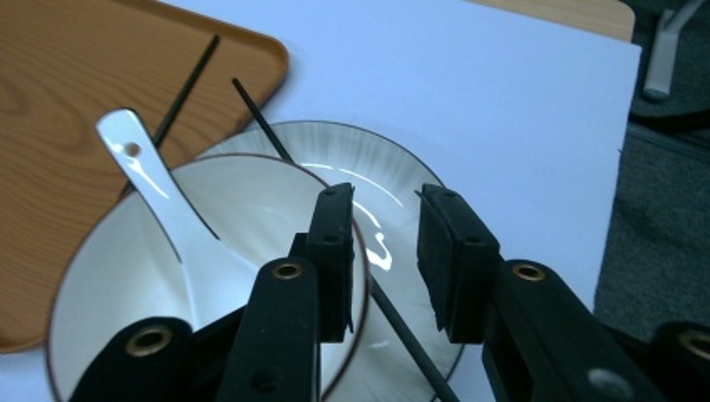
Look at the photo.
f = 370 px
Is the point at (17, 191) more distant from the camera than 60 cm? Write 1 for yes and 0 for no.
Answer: 0
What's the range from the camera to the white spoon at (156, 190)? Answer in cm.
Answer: 15.0 cm.
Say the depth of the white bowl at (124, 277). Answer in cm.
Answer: 15.6 cm.
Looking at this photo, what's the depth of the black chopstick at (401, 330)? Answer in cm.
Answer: 17.3 cm.
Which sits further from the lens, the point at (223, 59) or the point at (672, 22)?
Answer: The point at (672, 22).
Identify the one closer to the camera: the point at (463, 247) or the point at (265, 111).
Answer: The point at (463, 247).
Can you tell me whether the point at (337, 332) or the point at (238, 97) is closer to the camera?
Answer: The point at (337, 332).
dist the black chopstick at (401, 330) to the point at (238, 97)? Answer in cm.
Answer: 20.5 cm.
